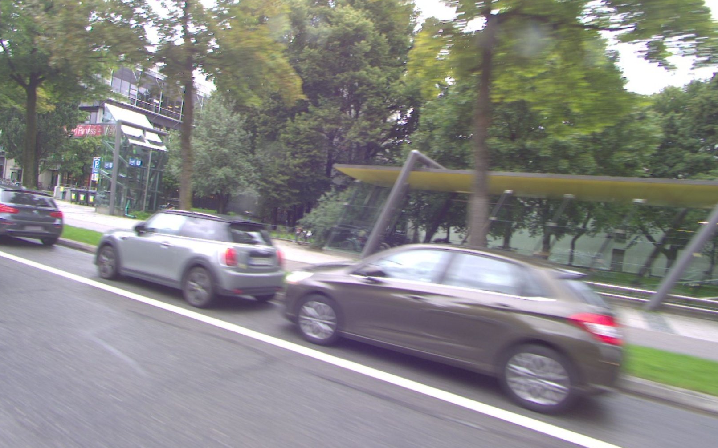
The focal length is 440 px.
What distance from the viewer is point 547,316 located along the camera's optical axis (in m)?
4.40

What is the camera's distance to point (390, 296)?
16.8 feet

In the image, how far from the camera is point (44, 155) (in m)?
47.4

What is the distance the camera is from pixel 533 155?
20.0 m

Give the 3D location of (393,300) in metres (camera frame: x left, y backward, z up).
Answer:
(-0.40, -5.13, -0.86)

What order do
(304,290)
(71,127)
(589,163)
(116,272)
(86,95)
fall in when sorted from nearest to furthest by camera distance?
(304,290) → (116,272) → (86,95) → (589,163) → (71,127)

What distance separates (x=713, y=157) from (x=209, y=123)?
30.1 meters

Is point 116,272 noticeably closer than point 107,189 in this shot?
Yes

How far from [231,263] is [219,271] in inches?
8.8

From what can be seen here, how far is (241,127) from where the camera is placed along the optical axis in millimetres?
30755

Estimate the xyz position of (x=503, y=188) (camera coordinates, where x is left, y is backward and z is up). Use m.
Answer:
(-5.35, -16.52, 1.27)

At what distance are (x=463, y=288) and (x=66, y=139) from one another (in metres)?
63.3

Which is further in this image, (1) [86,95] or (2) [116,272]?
(1) [86,95]

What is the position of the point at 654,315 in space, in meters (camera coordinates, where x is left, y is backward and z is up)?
(-7.59, -11.69, -2.27)

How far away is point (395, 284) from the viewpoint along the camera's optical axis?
5.15 m

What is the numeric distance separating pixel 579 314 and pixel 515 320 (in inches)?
23.0

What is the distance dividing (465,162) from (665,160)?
17170 mm

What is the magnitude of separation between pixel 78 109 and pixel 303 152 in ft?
124

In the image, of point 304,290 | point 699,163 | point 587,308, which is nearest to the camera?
point 587,308

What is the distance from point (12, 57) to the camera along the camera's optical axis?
1423 centimetres

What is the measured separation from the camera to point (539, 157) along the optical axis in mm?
19798

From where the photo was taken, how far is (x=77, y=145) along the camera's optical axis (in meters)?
48.0
